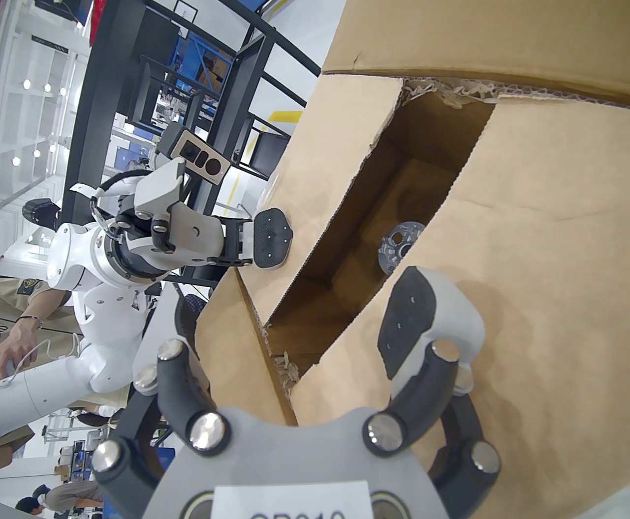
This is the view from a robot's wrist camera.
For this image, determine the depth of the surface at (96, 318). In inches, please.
roughly 10.9 inches

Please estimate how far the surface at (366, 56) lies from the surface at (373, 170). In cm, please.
roughly 15.3 centimetres

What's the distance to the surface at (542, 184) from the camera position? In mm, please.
roughly 87 millimetres

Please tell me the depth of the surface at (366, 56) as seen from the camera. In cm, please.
roughly 16.9 centimetres

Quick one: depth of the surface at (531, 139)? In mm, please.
roughly 91 millimetres

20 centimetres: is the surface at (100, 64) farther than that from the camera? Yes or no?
yes

